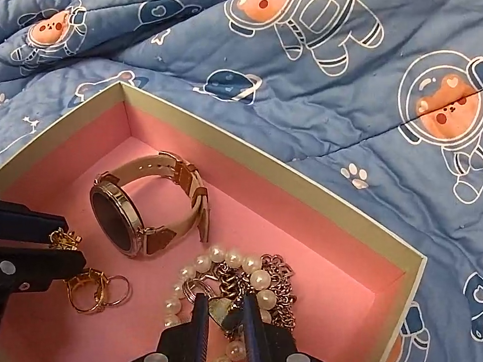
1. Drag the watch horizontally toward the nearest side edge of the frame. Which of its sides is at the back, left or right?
right
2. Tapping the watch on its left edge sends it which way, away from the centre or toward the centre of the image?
toward the centre
